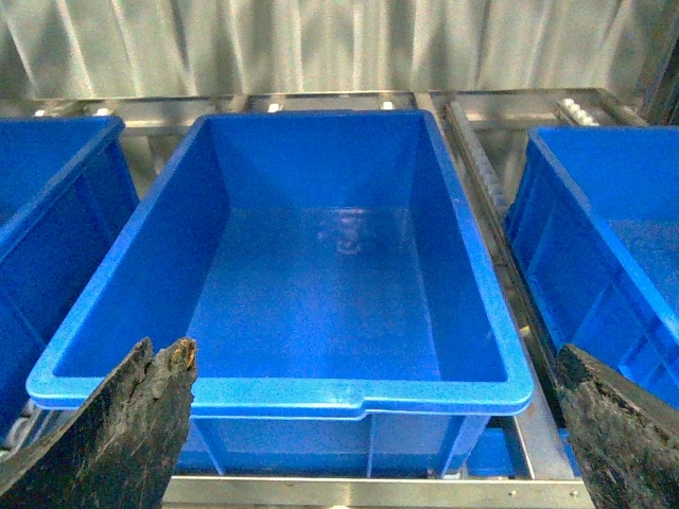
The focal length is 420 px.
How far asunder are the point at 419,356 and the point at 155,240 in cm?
33.4

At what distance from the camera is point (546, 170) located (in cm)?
53.6

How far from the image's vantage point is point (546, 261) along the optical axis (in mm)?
535

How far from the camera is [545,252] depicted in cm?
54.0

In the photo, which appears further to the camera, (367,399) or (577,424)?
(367,399)

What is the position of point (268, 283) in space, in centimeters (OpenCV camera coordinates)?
(-10.2, 3.5, 61.1)

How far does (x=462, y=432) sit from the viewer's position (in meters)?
0.32

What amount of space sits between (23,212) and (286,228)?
0.37 m

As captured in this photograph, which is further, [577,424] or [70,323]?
[70,323]

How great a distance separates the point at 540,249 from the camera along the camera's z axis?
54.9 cm

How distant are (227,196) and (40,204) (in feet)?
1.03

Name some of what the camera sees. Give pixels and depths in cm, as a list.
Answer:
- box [286,396]: 27.8 cm

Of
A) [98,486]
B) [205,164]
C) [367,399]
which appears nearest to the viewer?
[98,486]

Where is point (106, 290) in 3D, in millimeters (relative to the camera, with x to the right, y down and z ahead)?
(-204, 27, 366)

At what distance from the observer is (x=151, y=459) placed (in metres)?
0.08

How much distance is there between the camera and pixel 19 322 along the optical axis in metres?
0.44

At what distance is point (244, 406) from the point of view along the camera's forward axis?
0.903ft

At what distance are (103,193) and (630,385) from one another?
2.205ft
